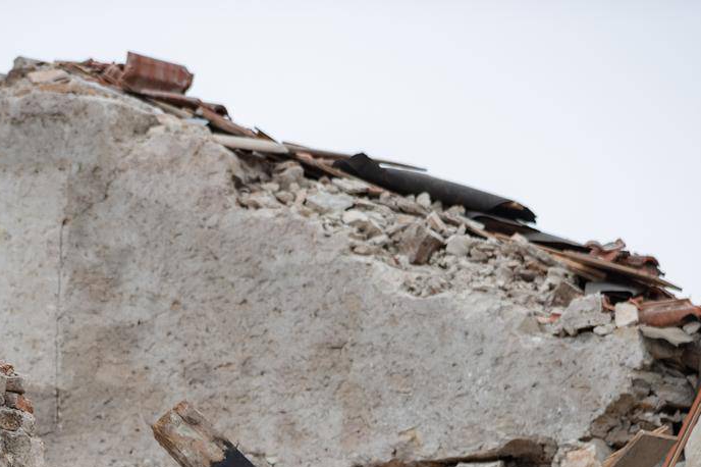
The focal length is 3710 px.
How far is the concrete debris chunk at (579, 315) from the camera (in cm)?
2226.6
